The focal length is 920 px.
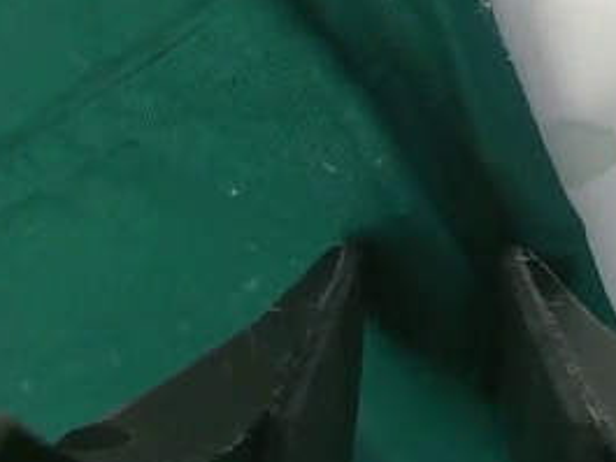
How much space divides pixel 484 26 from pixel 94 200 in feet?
0.275

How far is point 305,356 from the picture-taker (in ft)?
0.324

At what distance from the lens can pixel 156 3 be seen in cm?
16.2

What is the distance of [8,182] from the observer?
18.7 centimetres

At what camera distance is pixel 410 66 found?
0.486 feet

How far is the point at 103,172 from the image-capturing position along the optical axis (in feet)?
0.583

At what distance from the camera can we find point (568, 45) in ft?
0.440

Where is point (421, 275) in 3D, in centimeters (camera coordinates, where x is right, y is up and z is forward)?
(2.0, -0.7, 15.8)

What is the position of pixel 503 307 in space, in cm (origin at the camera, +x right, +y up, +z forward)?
(2.9, -1.1, 13.6)

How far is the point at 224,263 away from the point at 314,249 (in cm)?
1.9

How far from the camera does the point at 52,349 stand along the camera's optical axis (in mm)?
196

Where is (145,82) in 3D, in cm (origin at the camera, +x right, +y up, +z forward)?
(-2.9, 2.7, 16.8)

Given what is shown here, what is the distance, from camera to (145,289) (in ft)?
0.604

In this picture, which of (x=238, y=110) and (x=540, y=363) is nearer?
(x=540, y=363)

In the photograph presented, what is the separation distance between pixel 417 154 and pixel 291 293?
0.137ft

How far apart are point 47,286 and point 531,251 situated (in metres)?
0.100

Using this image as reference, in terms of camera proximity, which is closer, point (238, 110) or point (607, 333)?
point (607, 333)

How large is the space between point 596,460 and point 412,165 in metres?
0.091

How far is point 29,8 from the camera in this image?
173mm

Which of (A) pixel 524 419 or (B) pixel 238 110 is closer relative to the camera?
(A) pixel 524 419
